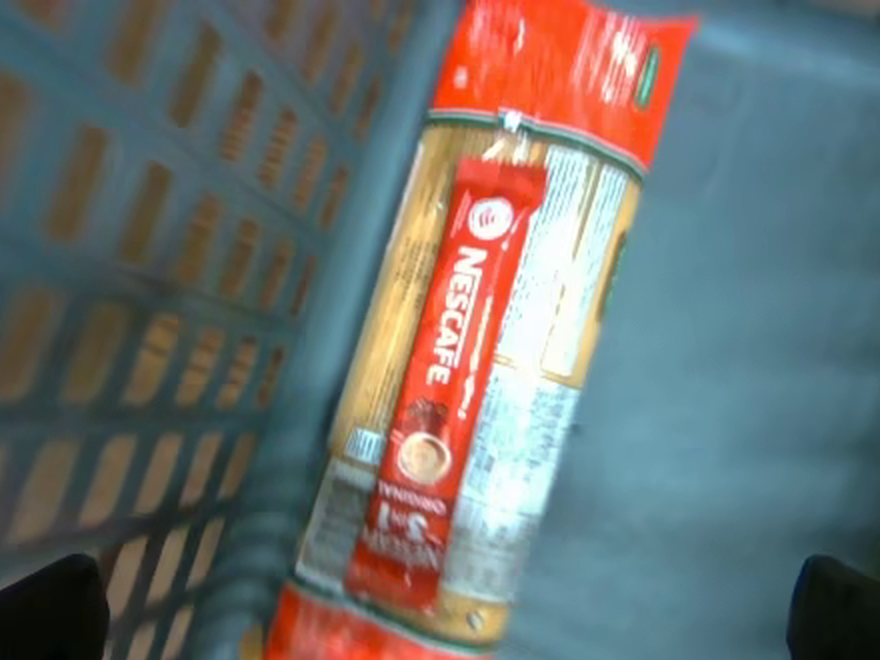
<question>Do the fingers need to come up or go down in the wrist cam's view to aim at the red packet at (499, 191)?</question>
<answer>Up</answer>
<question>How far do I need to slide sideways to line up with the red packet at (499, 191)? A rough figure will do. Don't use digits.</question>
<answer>Right: two centimetres</answer>
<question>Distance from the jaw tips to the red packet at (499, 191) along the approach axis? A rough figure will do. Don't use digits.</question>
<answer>Fifteen centimetres</answer>
